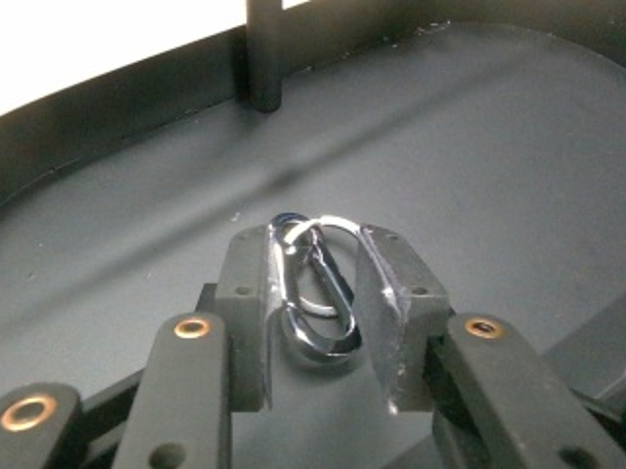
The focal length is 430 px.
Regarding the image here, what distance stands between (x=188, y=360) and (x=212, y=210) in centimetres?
8.7

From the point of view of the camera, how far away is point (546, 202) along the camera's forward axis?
0.157 m

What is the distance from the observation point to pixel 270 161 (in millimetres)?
153

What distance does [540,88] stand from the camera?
0.184m

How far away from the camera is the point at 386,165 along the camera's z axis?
0.516 ft

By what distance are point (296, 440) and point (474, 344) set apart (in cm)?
6.6

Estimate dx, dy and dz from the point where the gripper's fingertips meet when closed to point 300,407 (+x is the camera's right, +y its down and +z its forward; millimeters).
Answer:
(-3, 40, 2)

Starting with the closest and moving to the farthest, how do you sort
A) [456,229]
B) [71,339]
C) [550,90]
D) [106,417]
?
[106,417] → [71,339] → [456,229] → [550,90]

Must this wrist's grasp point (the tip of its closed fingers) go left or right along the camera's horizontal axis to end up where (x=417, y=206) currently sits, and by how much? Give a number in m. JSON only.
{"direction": "right", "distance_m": 0.037}

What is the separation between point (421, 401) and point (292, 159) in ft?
0.323

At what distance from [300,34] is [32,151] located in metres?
0.105

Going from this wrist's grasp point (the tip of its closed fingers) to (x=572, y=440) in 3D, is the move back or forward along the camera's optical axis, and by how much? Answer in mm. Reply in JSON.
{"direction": "back", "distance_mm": 63}

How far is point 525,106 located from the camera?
178 mm

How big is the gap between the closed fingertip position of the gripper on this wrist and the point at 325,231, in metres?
0.022

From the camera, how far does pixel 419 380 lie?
78 mm

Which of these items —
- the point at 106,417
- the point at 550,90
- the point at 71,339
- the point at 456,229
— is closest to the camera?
the point at 106,417

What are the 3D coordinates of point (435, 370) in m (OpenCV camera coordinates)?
(0.020, 0.023, 0.074)

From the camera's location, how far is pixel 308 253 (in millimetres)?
119

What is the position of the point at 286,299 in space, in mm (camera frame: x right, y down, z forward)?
(-7, 16, 102)

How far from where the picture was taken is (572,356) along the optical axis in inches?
5.17

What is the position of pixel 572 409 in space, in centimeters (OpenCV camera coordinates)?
(3.2, 2.2, 5.5)

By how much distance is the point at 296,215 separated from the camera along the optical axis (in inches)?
5.34

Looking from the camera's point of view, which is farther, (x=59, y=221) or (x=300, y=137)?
(x=300, y=137)

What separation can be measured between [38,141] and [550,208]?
6.91 inches

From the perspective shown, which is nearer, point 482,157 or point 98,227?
point 98,227

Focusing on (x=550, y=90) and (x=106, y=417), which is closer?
(x=106, y=417)

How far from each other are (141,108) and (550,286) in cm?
14.9
